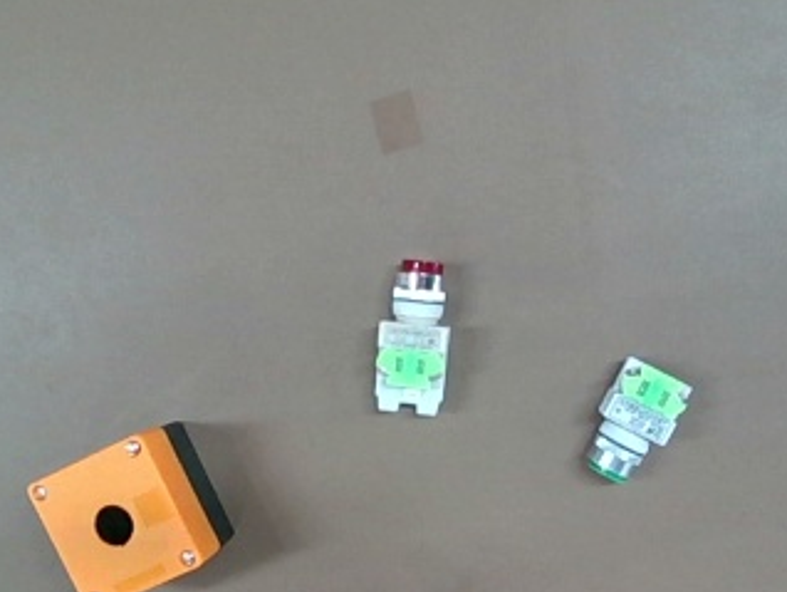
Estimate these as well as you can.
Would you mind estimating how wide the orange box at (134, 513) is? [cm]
8.8 cm.
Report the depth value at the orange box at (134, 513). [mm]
505 mm.
